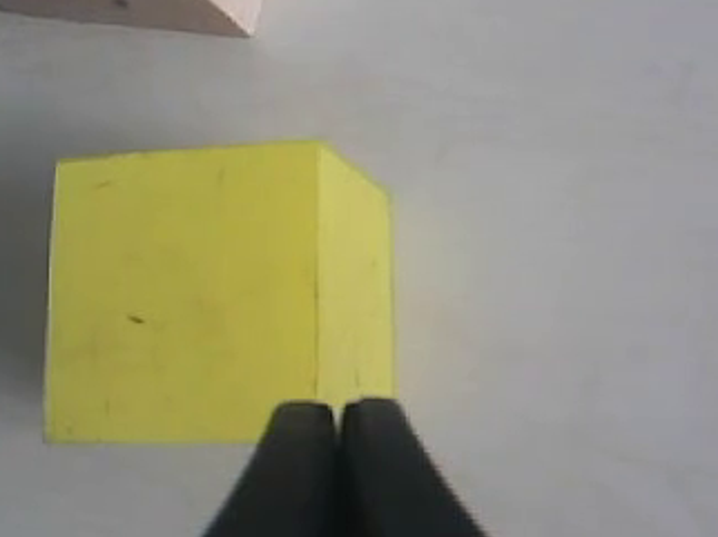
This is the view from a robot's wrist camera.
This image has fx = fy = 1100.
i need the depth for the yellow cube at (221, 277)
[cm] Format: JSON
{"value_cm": 22.0}
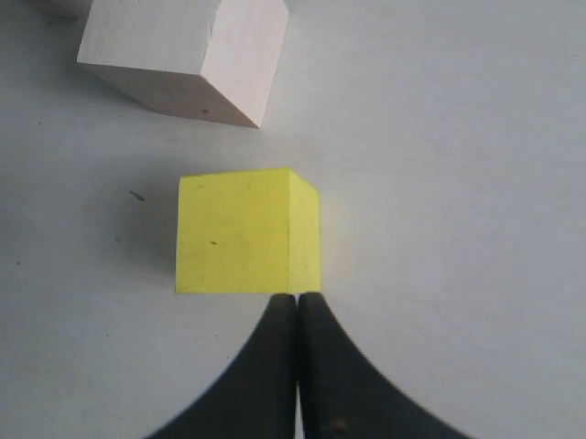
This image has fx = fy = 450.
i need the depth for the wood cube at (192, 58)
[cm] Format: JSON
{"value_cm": 22.0}
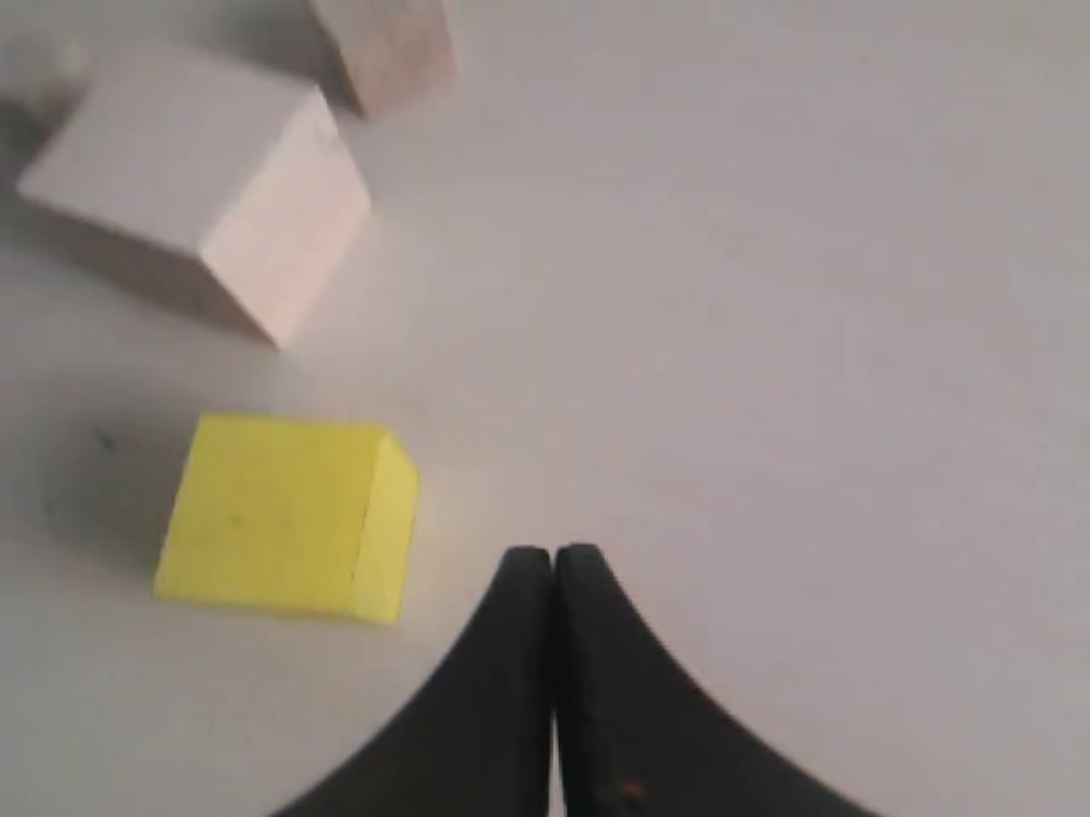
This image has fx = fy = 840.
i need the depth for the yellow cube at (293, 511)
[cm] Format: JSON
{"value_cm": 25.6}
